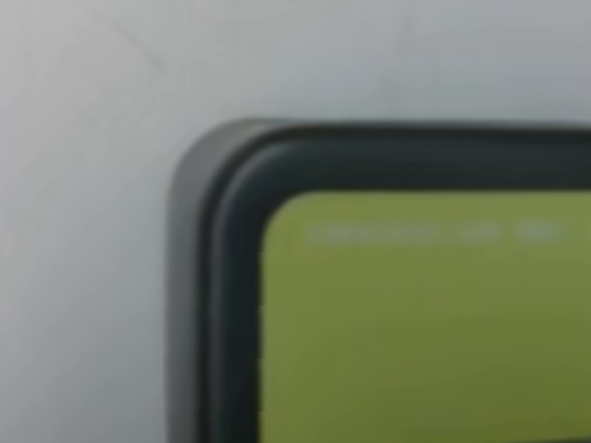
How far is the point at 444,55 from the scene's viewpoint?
5.43 inches

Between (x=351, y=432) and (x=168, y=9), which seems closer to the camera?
(x=351, y=432)

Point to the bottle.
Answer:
(483,412)

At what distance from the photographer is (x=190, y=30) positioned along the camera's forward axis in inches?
5.04

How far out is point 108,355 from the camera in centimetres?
13.2

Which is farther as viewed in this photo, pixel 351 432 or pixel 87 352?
pixel 87 352

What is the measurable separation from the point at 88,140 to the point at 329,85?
0.032 metres

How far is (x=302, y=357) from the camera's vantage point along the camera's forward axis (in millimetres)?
104

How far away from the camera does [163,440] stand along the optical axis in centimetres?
13.6

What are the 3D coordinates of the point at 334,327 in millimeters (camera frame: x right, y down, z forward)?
(4, 11, 104)

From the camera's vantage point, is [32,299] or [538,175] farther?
[32,299]

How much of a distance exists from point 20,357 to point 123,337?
0.50 inches

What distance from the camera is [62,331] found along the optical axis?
0.428 feet

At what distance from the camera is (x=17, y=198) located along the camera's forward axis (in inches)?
4.96

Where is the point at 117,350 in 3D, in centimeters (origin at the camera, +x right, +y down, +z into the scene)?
(-2.3, 1.7, 13.3)

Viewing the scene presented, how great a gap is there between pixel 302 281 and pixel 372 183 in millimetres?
12

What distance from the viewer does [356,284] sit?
0.104 meters
